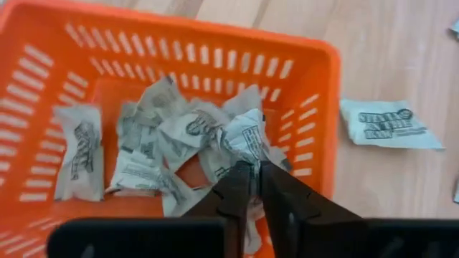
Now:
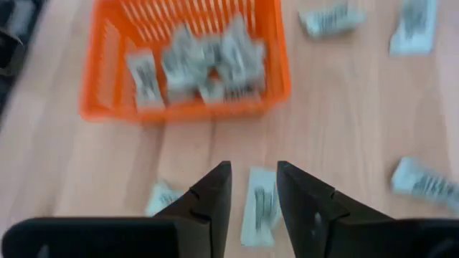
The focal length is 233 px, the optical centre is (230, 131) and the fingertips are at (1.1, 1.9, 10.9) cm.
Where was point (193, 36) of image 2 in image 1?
[180, 93]
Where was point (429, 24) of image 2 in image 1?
out of view
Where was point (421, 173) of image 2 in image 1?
out of view
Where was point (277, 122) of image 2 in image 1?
out of view
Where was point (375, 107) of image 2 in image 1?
out of view
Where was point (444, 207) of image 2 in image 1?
out of view
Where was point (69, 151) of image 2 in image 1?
out of view
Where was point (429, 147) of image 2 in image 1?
out of view
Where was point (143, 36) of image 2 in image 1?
[99, 68]
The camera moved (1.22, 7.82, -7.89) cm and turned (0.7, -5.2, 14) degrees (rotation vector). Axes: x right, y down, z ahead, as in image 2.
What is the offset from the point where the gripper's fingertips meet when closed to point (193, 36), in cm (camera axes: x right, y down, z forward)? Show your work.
Match in image 1: (180, 93)
Lens distortion: small
With the camera's turn undone = (180, 93) rotated by (-0.7, 5.2, -14) degrees = (194, 107)
Disparity in y = 107 - 36 = 71 px
Pixels from centre = 107 - 131 = -24 px
Depth = (focal length * move down - pixels from centre * move ahead) / disparity = (233 * 7.82 - (-24) * (-7.89)) / 71 = (1822.06 - 189.36) / 71 = 1632.7 / 71 = 23.0 cm
Right of the camera = (x - centre x) * depth / focal length = (193 - 230) * 23.0 / 233 = -3.7 cm
Down from the camera = (y - centre y) * depth / focal length = (36 - 131) * 23.0 / 233 = -9.4 cm
From the fingertips = (right, down, depth) - fingertips = (-3.7, -9.4, 23.0) - (1.1, 1.9, 10.9) = (-4.8, -11.3, 12.1) cm
Between the fingers? no
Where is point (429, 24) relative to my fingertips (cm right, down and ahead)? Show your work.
Match in image 1: out of view, so can't triangulate
Depth by eye ≈ 20.0 cm
Right of the camera ≈ 17.3 cm
Down from the camera ≈ -9.4 cm
From the fingertips = (right, down, depth) - fingertips = (17.3, -9.4, 20.0) - (1.1, 1.9, 10.9) = (16.2, -11.3, 9.1) cm
Between the fingers? no
